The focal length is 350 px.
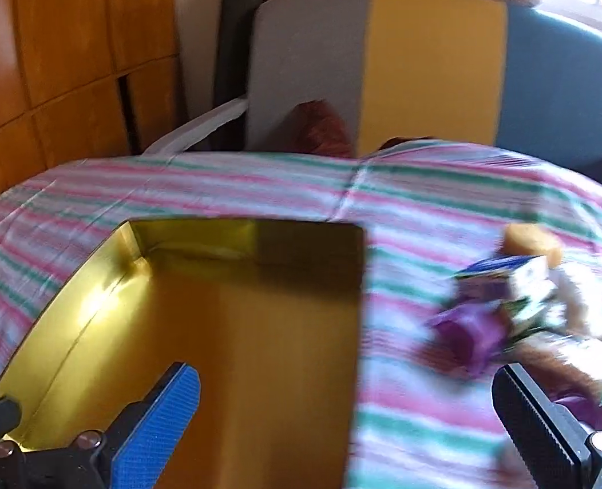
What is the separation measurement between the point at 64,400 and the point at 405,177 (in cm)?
47.7

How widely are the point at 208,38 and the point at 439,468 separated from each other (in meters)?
1.41

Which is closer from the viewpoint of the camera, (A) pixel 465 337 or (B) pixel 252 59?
(A) pixel 465 337

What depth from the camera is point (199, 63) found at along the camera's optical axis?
1.21 metres

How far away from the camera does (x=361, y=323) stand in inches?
10.71

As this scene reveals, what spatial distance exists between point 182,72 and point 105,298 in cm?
123.3

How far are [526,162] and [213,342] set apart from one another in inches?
18.50

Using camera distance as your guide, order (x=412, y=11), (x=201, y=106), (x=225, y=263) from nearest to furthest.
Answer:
1. (x=225, y=263)
2. (x=412, y=11)
3. (x=201, y=106)

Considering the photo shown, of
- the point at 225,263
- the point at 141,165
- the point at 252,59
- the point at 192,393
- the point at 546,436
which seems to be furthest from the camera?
the point at 252,59

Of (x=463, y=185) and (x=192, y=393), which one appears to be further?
(x=463, y=185)

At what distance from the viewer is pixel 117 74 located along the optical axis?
979mm

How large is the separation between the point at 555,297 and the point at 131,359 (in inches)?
13.72

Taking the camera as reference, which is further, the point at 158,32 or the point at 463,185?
the point at 158,32

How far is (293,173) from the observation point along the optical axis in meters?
0.51

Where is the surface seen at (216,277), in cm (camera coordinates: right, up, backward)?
(-8.1, -3.0, -32.7)

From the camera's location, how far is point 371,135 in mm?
929

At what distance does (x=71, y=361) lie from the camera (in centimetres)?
24.9

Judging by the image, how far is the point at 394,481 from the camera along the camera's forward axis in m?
0.17

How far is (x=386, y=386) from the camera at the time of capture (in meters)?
0.22

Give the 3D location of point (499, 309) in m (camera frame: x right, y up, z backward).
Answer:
(0.145, -0.047, -0.226)

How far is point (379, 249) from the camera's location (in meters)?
0.35

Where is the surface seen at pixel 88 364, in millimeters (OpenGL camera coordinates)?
(-184, -97, -248)

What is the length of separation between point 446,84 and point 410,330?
2.532 feet
